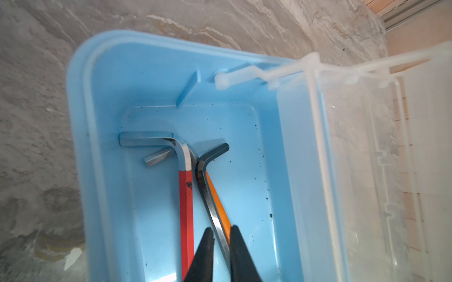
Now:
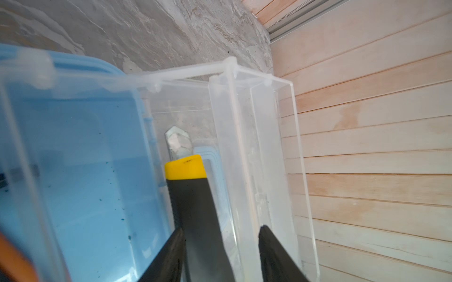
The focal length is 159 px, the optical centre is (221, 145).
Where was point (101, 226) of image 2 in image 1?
[256, 199]
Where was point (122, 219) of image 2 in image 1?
[267, 198]
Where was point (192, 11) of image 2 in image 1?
[314, 15]
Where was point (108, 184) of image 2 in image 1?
[260, 166]
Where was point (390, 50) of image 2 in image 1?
out of view
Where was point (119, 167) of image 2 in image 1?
[267, 154]
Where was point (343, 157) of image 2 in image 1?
out of view
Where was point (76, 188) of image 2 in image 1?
[244, 165]
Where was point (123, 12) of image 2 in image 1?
[269, 27]
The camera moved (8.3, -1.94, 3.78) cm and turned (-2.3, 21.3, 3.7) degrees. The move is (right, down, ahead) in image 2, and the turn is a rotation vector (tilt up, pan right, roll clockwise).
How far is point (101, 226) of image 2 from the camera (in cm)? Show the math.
Match in image 1: (256, 199)
Lens distortion: small, but non-square pixels can throw off triangulation
Depth by eye ≈ 14.3 cm
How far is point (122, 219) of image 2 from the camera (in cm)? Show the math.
Match in image 1: (267, 198)
Lens distortion: small, but non-square pixels can throw off triangulation
Depth by eye ≈ 15.5 cm
